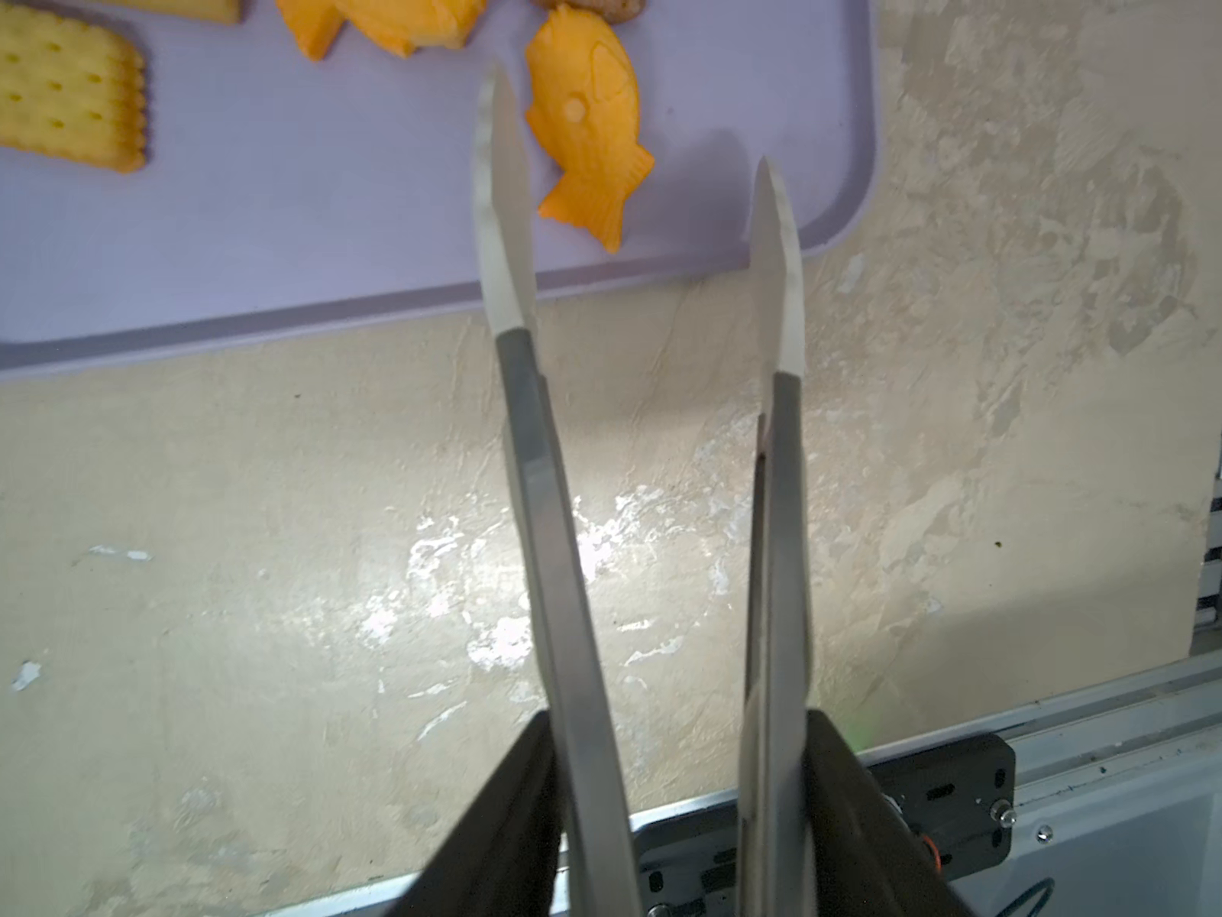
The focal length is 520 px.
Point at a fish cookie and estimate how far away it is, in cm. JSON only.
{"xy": [585, 135], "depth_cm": 16.1}
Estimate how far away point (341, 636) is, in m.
0.192
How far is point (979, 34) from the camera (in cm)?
20.1
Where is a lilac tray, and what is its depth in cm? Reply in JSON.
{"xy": [274, 237], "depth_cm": 16.4}
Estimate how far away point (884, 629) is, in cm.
24.6
